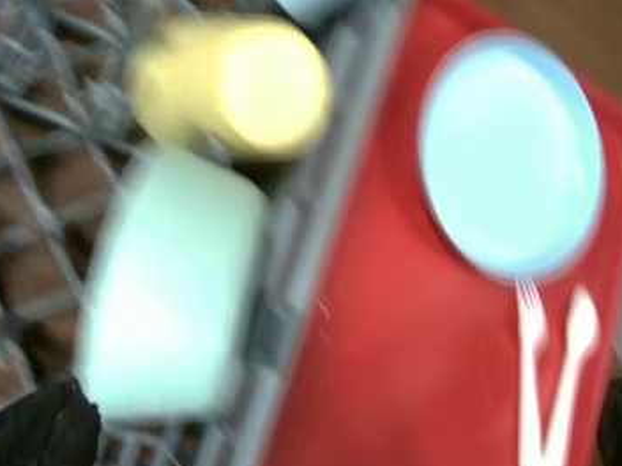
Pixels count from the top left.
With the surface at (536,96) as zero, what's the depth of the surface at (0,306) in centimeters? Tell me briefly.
That's about -15.6 cm.
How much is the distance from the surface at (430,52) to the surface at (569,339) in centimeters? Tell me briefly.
My estimate is 25.7 cm.
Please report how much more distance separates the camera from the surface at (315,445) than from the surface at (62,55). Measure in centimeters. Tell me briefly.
Roughly 6.5 cm farther from the camera.
